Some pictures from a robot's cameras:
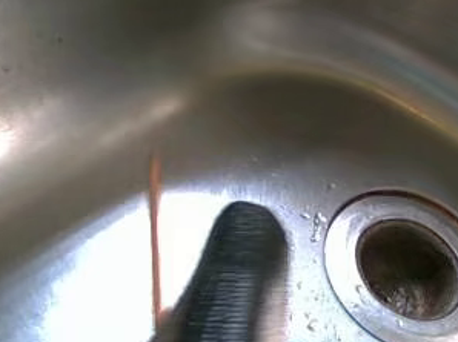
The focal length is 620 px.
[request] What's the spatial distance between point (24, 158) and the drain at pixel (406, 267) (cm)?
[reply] 20.7
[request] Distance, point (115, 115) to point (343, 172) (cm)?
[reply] 13.4
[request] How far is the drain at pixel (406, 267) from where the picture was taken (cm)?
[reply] 34.2
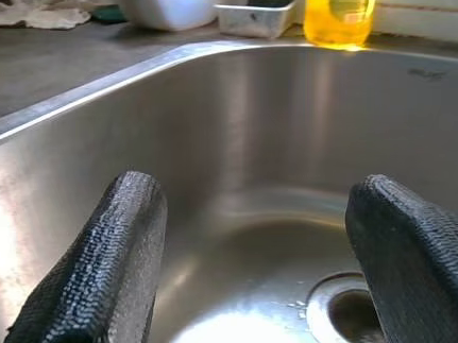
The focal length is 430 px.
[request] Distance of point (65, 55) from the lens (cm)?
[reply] 39.9
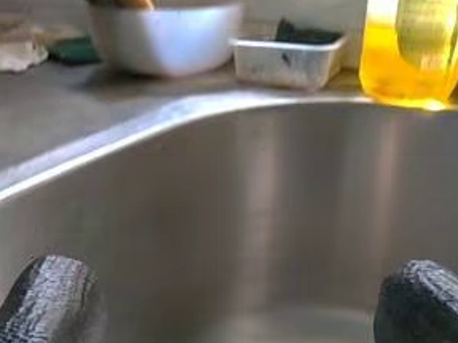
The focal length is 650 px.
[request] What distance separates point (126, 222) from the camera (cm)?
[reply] 37.4
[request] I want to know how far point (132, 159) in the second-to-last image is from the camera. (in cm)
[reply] 35.3
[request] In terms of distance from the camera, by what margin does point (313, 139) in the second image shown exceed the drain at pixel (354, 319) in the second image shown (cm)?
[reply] 8.0
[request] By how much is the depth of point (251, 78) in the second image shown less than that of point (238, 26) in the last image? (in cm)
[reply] 8.2
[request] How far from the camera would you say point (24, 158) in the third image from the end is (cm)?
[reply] 31.0
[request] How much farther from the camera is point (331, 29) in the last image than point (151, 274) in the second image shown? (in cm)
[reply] 45.0
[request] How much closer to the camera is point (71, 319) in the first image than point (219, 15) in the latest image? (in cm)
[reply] 20.5
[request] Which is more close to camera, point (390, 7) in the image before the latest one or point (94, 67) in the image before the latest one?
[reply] point (94, 67) in the image before the latest one
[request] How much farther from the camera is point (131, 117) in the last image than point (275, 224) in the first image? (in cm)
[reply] 32.2
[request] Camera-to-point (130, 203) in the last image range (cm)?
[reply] 37.5
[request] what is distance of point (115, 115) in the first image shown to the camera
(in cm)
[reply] 33.3
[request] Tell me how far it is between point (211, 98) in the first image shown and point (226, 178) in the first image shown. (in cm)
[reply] 5.3
